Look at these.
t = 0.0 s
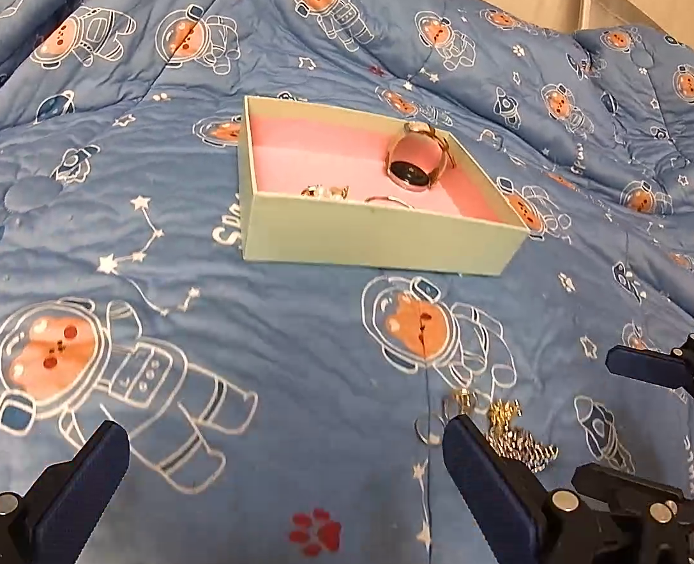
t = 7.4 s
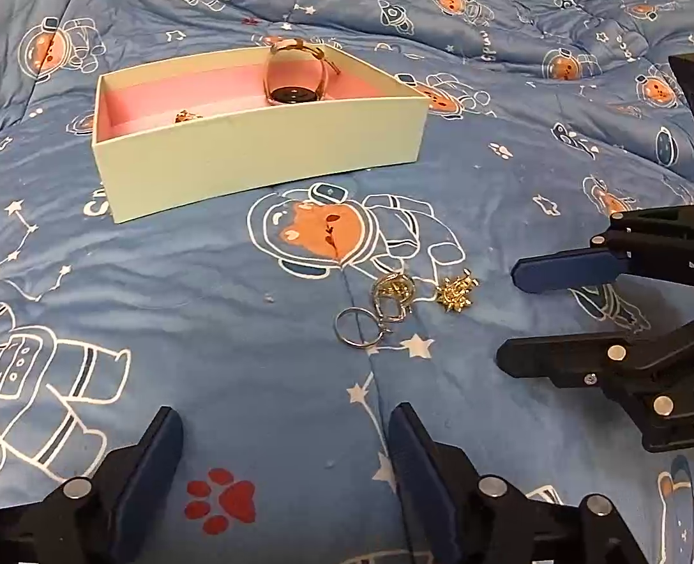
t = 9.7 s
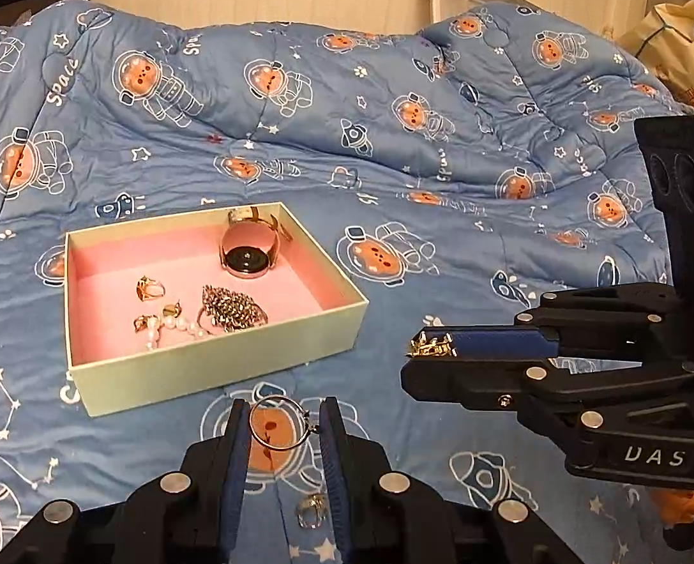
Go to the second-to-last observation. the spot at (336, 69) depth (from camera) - 29.8 centimeters
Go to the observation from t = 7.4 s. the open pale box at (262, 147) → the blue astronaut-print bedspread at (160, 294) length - 9.7 centimeters
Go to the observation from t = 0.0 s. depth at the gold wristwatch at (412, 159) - 36.6 centimeters
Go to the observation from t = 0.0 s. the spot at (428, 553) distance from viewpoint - 13.3 centimeters
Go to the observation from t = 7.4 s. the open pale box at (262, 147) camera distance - 19.7 centimeters
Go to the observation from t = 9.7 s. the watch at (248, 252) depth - 34.9 centimeters
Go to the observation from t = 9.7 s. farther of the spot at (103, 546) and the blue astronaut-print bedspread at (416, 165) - The blue astronaut-print bedspread at (416, 165)
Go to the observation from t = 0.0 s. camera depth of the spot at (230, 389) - 16.2 centimeters
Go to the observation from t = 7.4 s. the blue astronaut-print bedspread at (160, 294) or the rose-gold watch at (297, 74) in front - The blue astronaut-print bedspread
